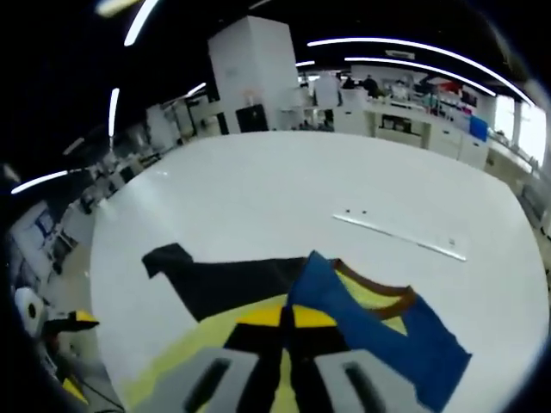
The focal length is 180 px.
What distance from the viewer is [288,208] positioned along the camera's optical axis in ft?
1.247

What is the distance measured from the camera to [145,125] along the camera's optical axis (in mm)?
3294

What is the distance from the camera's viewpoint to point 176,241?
0.374m

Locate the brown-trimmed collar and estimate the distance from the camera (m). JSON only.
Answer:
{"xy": [379, 292], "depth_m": 0.212}

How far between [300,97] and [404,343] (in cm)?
249.3

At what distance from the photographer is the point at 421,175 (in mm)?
413

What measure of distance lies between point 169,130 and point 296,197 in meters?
5.320

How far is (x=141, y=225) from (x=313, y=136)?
2.638 feet

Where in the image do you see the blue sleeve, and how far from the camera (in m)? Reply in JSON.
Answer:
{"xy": [379, 331], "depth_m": 0.159}

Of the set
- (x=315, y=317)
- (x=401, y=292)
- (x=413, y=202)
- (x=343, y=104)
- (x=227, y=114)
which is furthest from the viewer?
(x=227, y=114)

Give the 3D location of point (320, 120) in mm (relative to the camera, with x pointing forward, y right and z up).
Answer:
(2373, 557, 1525)

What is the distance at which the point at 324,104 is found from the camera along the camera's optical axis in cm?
184.1

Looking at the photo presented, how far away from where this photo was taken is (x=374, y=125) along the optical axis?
82.12 inches

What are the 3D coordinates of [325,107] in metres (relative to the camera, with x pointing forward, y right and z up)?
(1.863, 0.508, 1.407)

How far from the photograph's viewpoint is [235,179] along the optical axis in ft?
1.798

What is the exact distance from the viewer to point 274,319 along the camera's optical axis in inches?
3.43

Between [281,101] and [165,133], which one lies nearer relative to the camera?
[281,101]

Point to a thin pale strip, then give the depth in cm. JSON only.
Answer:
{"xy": [400, 236], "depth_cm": 27.8}

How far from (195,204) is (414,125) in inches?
175.59
